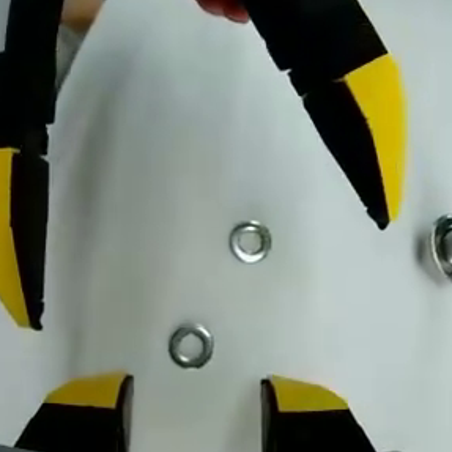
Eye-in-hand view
More than 0.3 inches wide: is that true of the small washer at column 251, row 233? (yes/no)
Yes
